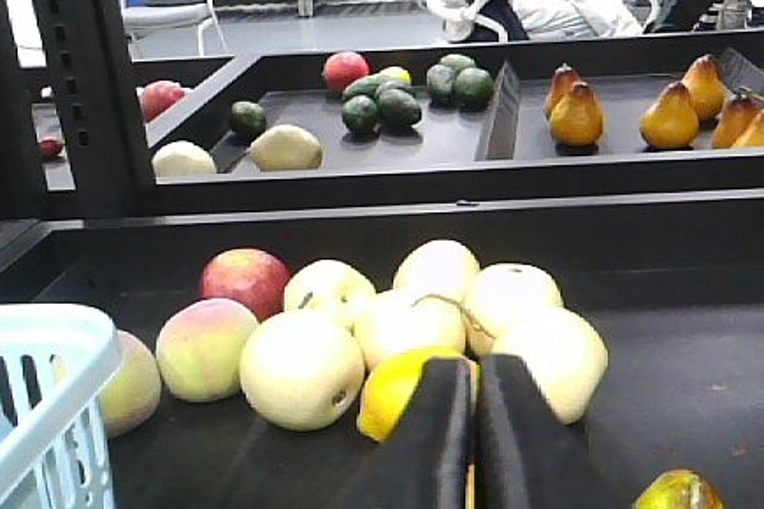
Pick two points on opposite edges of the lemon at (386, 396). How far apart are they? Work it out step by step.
True size ≈ 7.3 cm
Opposite edges: (357, 427), (434, 346)
Apparent size = √((434 - 357)² + (427 - 346)²) = 112 px
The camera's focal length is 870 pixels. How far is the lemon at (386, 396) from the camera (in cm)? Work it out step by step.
Distance = focal length × true size / apparent size = 870 × 7.3 / 112 = 56.7 cm
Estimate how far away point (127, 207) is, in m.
0.872
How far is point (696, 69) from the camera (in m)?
1.246
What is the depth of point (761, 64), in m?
1.560
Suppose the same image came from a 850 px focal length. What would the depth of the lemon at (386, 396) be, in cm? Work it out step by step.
Distance = focal length × true size / apparent size = 850 × 7.3 / 112 = 55.4 cm
